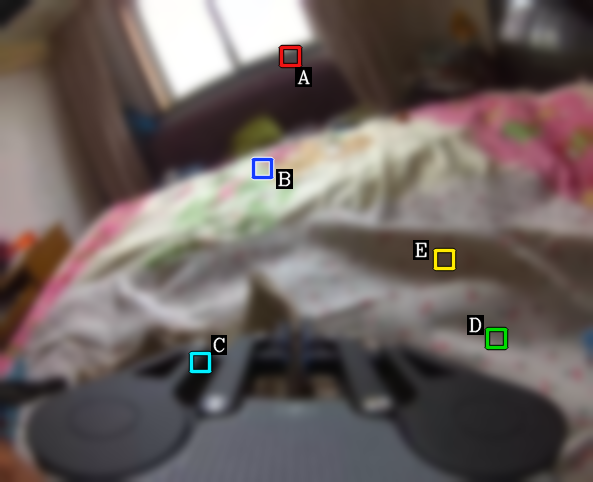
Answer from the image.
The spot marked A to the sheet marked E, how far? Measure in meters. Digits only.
1.985

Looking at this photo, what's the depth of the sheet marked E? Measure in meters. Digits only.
0.250

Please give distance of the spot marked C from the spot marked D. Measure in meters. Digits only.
0.222

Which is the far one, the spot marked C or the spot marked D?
spot marked D

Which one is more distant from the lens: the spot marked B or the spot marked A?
spot marked A

